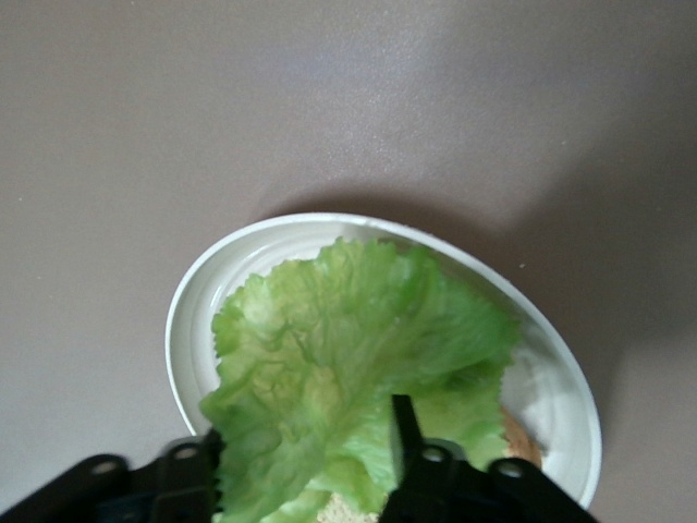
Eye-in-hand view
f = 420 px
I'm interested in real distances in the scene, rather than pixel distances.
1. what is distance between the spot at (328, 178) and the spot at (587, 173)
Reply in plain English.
Measured in 3D, the distance from the spot at (328, 178) to the spot at (587, 173) is 9.6 cm.
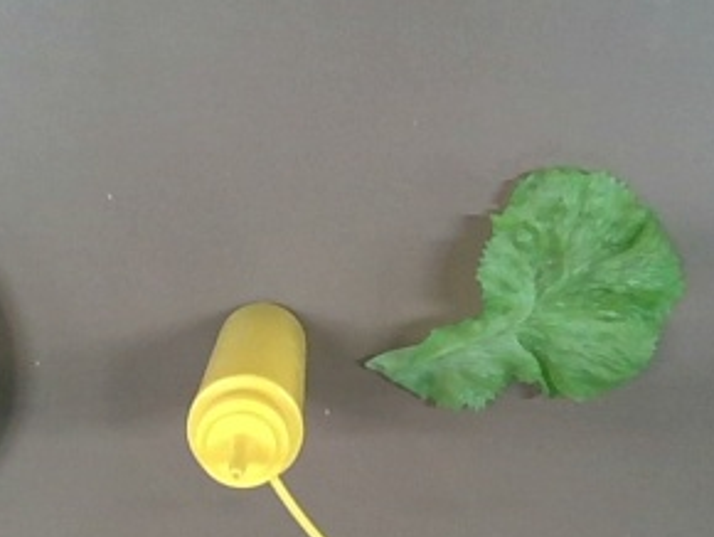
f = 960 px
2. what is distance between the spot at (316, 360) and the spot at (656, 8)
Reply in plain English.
Measured in 3D, the distance from the spot at (316, 360) to the spot at (656, 8) is 25.3 cm.
